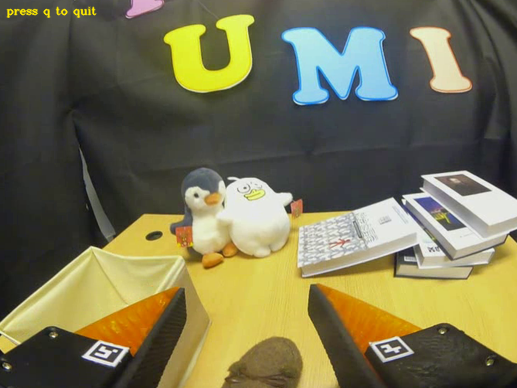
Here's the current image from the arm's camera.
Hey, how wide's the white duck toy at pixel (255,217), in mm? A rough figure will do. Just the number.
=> 160
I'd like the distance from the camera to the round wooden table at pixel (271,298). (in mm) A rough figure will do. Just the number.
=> 435
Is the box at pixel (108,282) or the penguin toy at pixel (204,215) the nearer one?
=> box
